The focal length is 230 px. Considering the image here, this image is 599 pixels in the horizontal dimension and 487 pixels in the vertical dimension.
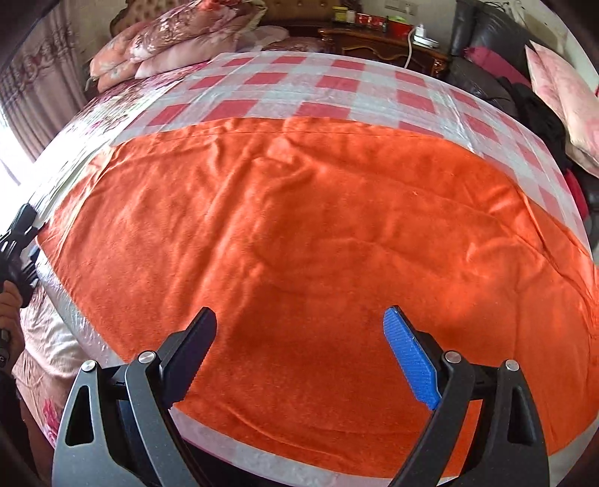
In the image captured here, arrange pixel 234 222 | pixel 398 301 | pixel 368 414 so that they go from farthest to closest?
pixel 234 222, pixel 398 301, pixel 368 414

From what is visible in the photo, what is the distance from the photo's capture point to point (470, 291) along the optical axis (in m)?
0.126

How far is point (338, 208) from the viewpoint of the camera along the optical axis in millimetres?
153

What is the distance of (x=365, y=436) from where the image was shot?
0.294ft

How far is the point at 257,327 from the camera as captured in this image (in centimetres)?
12.1

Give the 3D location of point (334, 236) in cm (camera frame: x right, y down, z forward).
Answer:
(2.1, -0.8, 14.4)

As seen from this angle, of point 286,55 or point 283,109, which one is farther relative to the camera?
point 286,55

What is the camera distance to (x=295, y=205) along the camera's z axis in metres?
0.154

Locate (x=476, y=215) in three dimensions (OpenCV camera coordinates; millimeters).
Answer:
(140, -27, 144)

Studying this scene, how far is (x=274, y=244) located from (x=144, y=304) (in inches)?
4.14

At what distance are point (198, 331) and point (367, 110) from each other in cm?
27.2

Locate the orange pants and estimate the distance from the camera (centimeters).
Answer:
(318, 244), 14.2 centimeters

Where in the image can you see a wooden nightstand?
(382, 41)

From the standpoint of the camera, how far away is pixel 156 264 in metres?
0.148

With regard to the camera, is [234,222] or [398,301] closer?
[398,301]

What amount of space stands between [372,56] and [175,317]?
3.604ft

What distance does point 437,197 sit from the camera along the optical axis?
15.5cm

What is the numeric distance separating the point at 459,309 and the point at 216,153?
0.227 m

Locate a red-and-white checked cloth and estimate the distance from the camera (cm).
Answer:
(318, 86), 26.2 cm

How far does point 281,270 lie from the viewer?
135 millimetres
